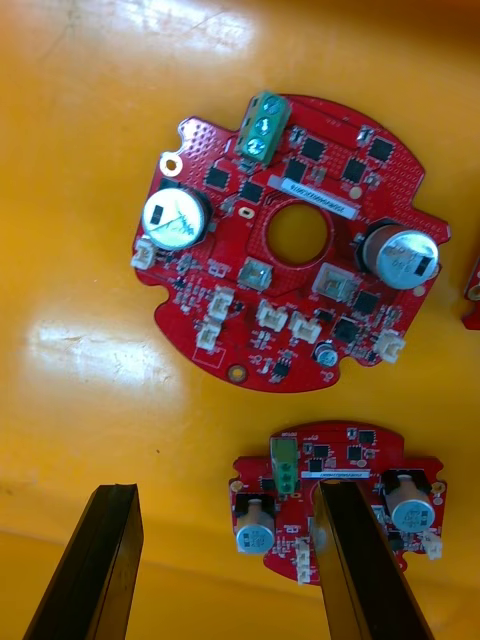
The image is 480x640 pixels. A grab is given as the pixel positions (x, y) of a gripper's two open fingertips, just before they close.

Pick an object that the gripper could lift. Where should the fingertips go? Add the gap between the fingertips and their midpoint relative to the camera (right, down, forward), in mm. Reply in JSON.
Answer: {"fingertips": [[145, 152], [210, 275]], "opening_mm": 39, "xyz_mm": [-15, -27, 113]}

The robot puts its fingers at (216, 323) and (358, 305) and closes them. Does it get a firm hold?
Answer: No

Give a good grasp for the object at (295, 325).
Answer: [[270, 358], [306, 276]]

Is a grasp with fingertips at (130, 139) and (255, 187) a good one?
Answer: No

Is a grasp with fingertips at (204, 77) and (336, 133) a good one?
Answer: Yes

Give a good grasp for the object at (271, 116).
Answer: [[205, 104], [315, 159]]

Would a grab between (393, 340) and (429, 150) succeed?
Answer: Yes

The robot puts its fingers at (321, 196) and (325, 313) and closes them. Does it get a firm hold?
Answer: No

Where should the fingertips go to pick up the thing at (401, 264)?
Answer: [[359, 309], [425, 189]]

